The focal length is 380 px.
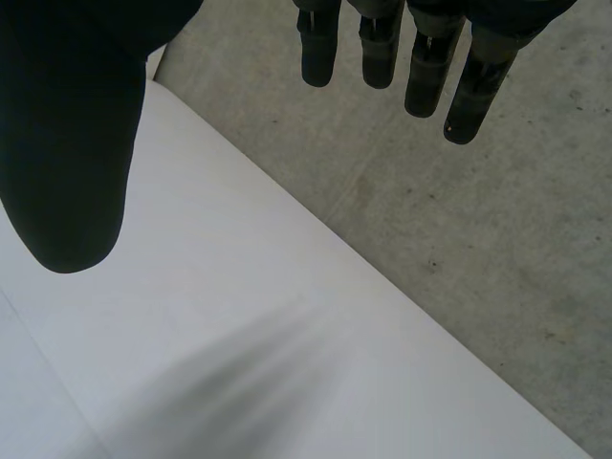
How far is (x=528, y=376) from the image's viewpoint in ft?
1.973

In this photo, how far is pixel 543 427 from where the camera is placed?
1.846 feet

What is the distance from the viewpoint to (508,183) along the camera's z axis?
1.925 ft

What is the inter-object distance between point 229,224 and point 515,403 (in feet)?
1.703

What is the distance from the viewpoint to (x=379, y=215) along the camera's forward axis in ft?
2.286

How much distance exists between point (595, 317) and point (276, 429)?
1.674ft

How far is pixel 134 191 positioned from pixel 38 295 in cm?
21.9

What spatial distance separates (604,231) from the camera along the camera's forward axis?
53.4 cm

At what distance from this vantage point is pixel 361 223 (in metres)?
0.715

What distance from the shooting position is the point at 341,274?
61.4cm

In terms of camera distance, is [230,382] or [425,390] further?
[425,390]

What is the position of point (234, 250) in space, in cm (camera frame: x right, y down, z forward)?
(-9.0, 3.2, 50.3)

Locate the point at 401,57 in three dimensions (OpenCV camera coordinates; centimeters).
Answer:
(16.9, -28.9, 64.3)

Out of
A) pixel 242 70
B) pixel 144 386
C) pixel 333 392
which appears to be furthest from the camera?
pixel 242 70

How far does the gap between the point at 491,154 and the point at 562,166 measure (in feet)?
0.320

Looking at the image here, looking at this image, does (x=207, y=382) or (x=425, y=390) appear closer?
(x=207, y=382)

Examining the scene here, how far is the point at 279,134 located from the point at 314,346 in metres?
0.484

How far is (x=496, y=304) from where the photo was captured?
2.014 feet

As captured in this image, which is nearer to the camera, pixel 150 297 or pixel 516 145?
pixel 150 297

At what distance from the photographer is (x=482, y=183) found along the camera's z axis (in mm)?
605

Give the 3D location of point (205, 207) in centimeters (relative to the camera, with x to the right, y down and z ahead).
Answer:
(-14.4, -2.7, 55.6)

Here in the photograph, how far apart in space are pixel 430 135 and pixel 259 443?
1.747 ft

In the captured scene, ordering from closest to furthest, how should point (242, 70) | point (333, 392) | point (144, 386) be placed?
1. point (144, 386)
2. point (333, 392)
3. point (242, 70)
